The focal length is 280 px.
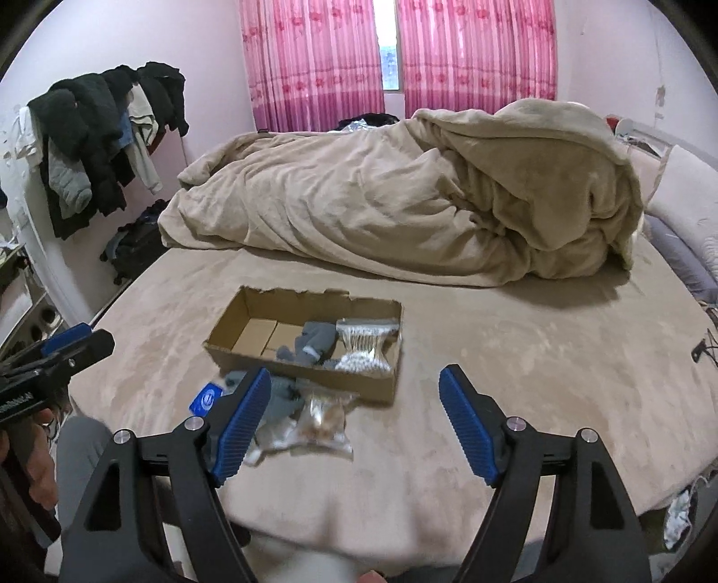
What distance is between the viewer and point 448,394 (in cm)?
10.3

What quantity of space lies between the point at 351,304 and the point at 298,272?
0.677ft

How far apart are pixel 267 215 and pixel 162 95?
145.4 centimetres

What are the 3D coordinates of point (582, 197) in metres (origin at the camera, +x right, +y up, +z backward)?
(0.344, 0.145, -0.293)

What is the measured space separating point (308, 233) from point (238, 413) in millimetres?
479

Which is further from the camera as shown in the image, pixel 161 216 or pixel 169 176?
pixel 169 176

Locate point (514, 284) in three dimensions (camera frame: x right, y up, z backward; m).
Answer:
(0.319, 0.020, -0.486)

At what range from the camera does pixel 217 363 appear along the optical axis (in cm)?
34.9

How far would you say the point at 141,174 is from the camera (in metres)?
1.141

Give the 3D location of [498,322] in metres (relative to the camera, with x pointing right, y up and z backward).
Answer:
(0.239, -0.048, -0.414)

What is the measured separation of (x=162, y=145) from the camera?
4.338 ft

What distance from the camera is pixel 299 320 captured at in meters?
0.421

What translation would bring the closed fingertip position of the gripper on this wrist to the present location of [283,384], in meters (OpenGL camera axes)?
(-0.083, -0.068, -0.172)

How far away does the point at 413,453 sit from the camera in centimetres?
27.1

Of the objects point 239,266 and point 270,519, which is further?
point 239,266

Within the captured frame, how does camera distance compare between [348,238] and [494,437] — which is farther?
[348,238]

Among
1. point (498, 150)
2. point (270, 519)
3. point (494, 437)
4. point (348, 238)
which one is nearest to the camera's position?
point (494, 437)

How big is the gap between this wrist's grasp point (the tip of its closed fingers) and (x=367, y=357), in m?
0.206

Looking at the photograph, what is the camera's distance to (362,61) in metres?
1.884

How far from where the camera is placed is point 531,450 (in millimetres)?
58

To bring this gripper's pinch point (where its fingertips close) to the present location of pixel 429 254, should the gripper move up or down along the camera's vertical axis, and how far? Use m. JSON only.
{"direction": "up", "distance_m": 0.105}

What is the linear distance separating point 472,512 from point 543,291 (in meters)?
0.431

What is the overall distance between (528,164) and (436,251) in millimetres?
220

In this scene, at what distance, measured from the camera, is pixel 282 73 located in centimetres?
203.2

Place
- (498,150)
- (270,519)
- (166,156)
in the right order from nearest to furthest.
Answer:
(270,519)
(498,150)
(166,156)

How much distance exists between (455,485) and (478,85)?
2.833m

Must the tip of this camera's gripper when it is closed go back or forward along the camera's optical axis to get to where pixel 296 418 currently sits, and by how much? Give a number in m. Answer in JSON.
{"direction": "forward", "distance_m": 0.159}
